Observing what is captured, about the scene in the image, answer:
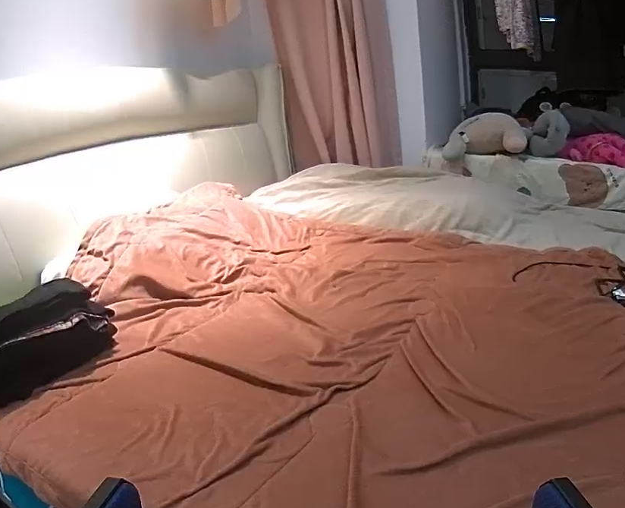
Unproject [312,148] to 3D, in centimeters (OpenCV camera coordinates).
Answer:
(-0.5, -47.4, 212.8)

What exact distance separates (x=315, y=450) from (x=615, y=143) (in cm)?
183.6

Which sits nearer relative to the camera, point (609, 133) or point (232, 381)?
point (232, 381)

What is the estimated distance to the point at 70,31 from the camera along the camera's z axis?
1.31m

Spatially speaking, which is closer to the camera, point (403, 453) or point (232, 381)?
point (403, 453)

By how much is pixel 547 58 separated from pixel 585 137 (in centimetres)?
60.7

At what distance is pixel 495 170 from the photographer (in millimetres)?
1813

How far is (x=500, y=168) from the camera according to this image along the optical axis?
5.919ft

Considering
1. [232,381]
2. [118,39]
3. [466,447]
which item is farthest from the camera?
[118,39]

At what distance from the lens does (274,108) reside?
2138 mm

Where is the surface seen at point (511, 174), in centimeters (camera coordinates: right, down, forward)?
(77.2, -34.1, 178.4)

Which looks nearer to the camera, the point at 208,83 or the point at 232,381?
the point at 232,381

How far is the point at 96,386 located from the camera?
2.221ft

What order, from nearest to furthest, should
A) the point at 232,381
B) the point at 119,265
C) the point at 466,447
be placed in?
the point at 466,447, the point at 232,381, the point at 119,265

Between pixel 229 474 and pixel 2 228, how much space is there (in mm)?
989

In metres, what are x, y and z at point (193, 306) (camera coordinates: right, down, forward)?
(-0.246, 0.103, 0.978)

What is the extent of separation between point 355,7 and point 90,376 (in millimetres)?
1748

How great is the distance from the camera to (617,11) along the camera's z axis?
1.63m

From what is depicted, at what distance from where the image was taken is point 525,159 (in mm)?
1787

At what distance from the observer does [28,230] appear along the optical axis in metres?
1.14

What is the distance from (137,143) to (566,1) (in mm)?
1825

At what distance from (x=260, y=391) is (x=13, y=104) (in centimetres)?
110.8

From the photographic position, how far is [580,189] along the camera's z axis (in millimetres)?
1660
